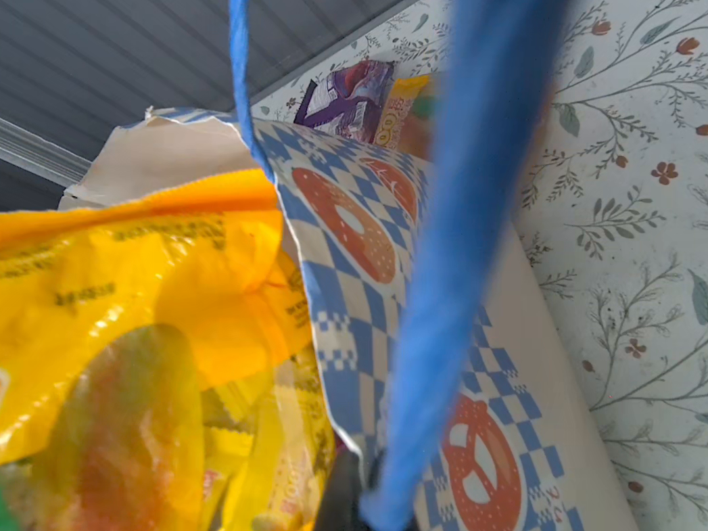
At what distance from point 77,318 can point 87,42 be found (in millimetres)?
701

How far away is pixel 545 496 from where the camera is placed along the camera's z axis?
0.167 metres

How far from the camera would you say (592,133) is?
370 millimetres

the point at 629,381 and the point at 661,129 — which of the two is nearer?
the point at 629,381

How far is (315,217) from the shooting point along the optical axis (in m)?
0.124

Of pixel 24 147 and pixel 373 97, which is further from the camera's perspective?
pixel 24 147

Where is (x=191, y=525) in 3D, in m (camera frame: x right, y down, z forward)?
(-0.048, 0.070, 0.144)

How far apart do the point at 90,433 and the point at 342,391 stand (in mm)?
78

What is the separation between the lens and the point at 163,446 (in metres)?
0.140

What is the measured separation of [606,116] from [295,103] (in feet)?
1.367

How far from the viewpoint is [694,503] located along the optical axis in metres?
0.275

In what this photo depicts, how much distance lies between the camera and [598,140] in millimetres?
365

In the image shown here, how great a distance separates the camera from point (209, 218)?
5.91 inches

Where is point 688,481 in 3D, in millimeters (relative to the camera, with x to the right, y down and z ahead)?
(199, 119, 280)

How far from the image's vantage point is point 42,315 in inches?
5.00

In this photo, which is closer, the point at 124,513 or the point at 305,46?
the point at 124,513

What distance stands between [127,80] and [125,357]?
2.417 feet

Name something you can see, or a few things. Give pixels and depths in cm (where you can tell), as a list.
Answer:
- yellowish packet (405, 115): 42.8 cm
- blue handle (485, 136)
- purple packet (346, 100): 50.1 cm
